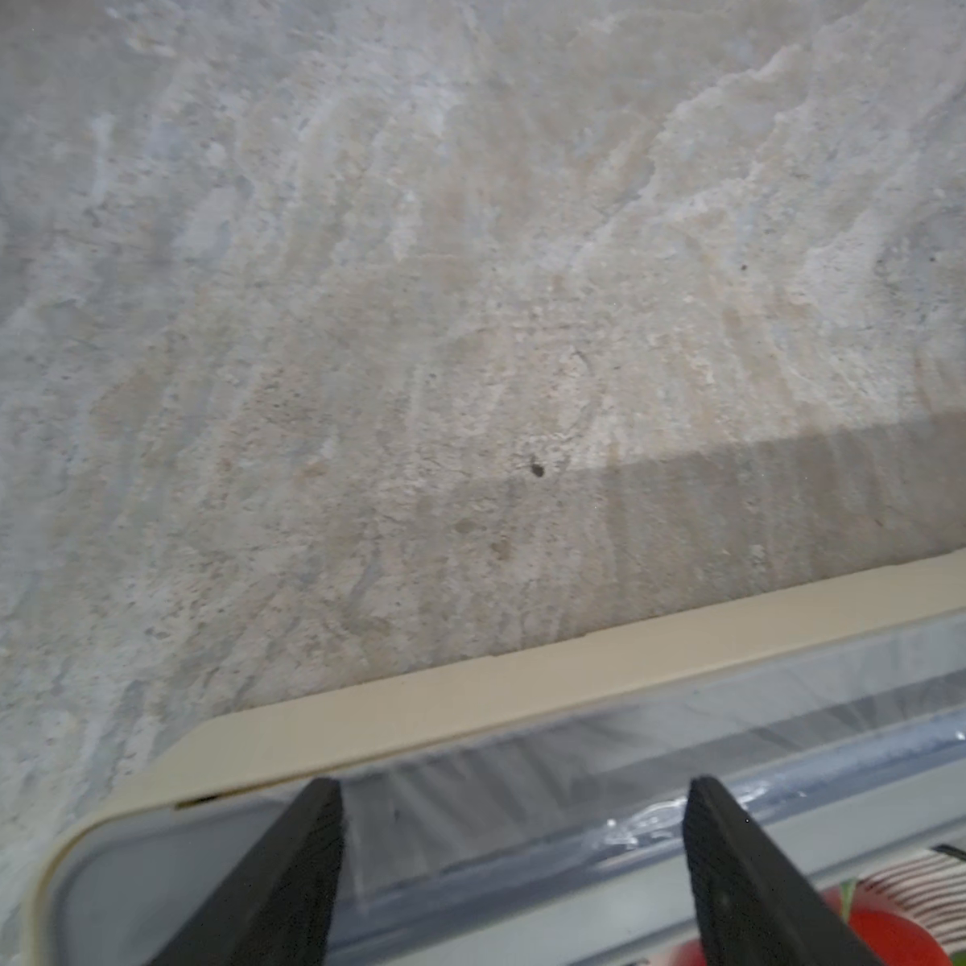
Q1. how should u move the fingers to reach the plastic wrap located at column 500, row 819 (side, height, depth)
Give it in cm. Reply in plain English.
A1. I'd say 0.3 centimetres to the left, 0.7 centimetres down and 0.0 centimetres forward.

